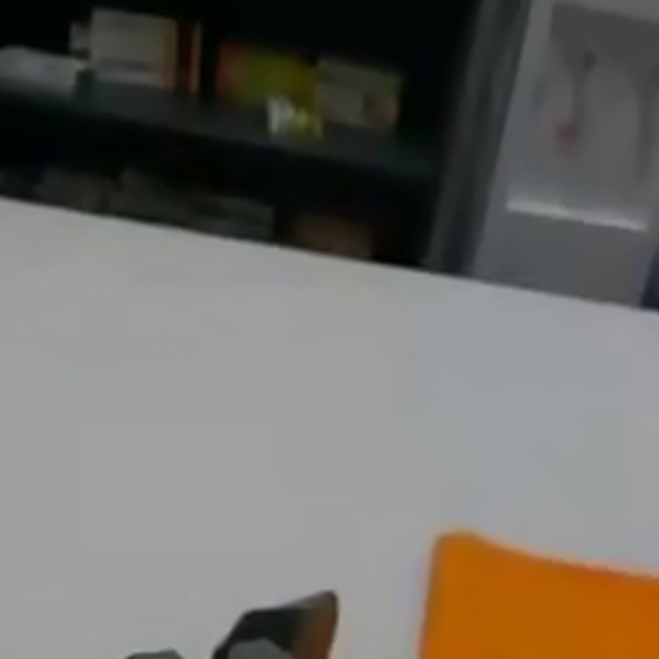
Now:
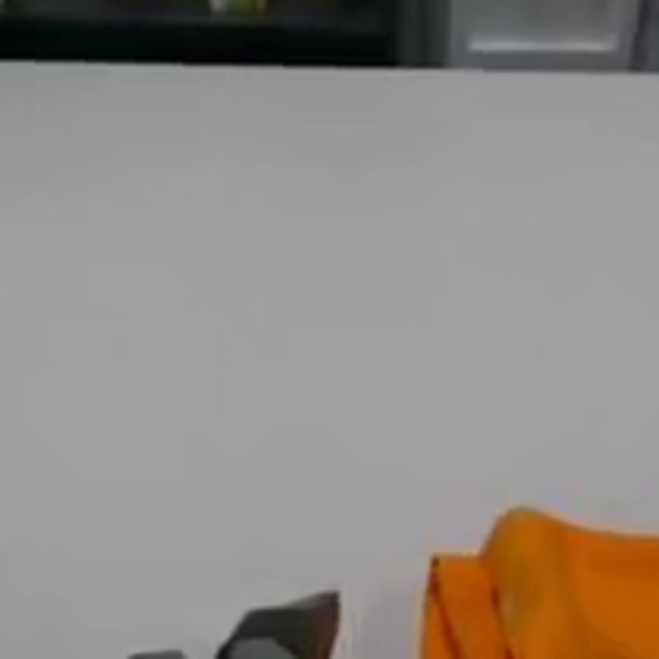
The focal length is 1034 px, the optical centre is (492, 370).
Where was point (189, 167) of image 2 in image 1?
[254, 358]
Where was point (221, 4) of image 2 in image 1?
[279, 126]
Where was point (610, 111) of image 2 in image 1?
[649, 353]
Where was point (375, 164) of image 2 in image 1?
[426, 380]
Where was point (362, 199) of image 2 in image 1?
[411, 417]
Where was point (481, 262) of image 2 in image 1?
[516, 503]
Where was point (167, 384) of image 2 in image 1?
[213, 596]
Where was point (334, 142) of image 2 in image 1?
[390, 350]
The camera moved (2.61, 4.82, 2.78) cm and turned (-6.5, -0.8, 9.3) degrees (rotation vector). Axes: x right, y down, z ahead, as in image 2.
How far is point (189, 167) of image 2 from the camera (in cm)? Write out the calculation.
In image 1: (254, 358)
Lens distortion: small
With the camera's turn undone = (254, 358) rotated by (6.5, 0.8, -9.3) degrees = (259, 278)
Shift in y = 278 − 167 = 111 px
Pixels from centre = 278 − 370 = -92 px
Depth = (focal length × move down − pixels from centre × move ahead) / shift = (1034 × 4.82 − (-92) × 2.78) / 111 = (4983.88 − (-255.76)) / 111 = 5239.64 / 111 = 47.2 cm
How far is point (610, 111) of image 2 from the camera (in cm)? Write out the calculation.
In image 1: (649, 353)
Lens distortion: small
With the camera's turn undone = (649, 353) rotated by (6.5, 0.8, -9.3) degrees = (651, 209)
Shift in y = 209 − 111 = 98 px
Pixels from centre = 209 − 370 = -161 px
Depth = (focal length × move down − pixels from centre × move ahead) / shift = (1034 × 4.82 − (-161) × 2.78) / 98 = (4983.88 − (-447.58)) / 98 = 5431.46 / 98 = 55.4 cm
